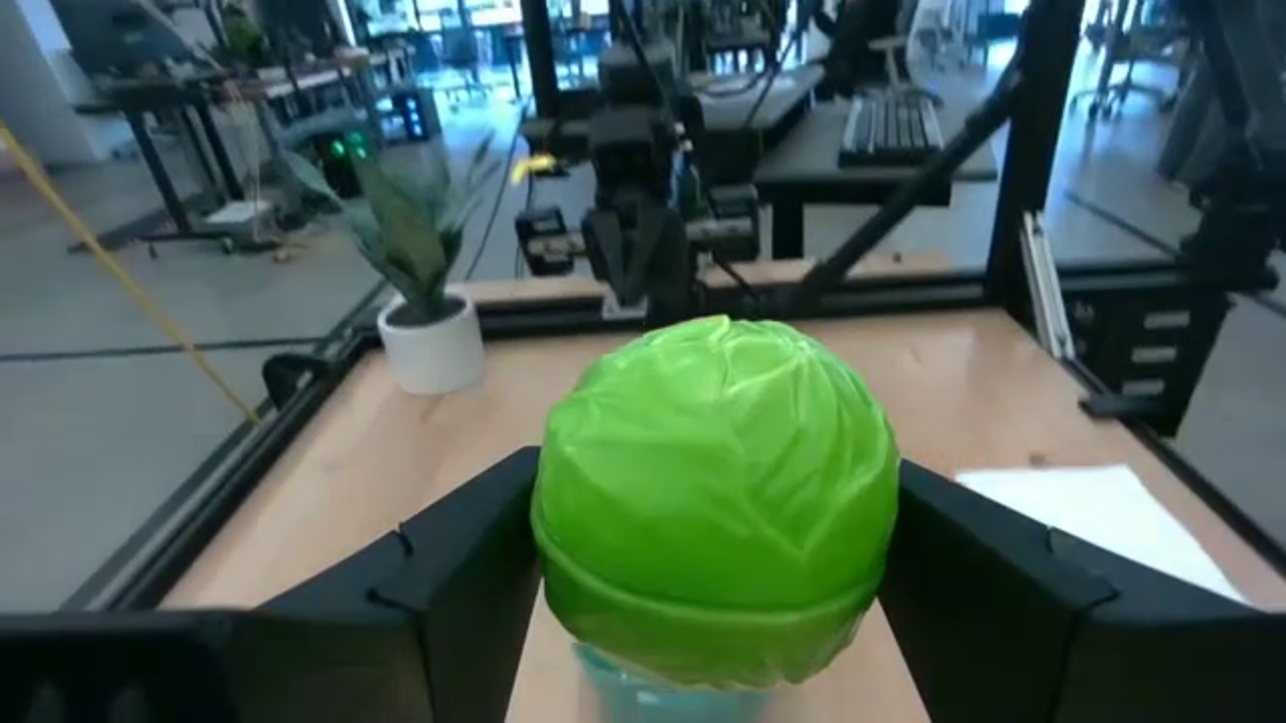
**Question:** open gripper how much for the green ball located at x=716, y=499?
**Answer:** Roughly 0.045m.

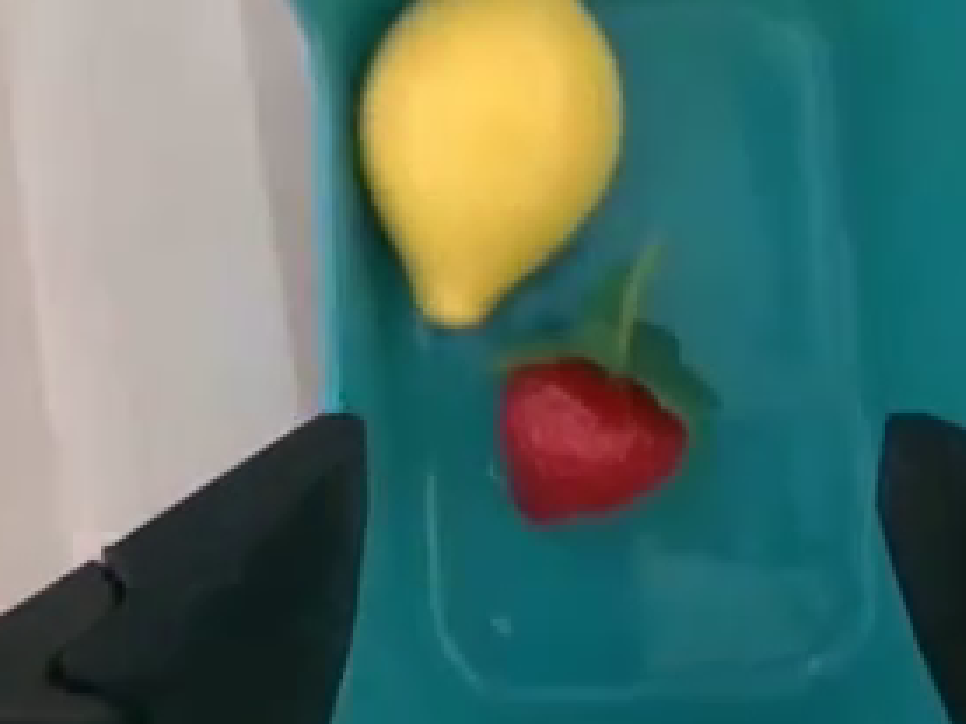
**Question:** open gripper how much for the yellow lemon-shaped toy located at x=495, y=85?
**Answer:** Roughly 0.045m.

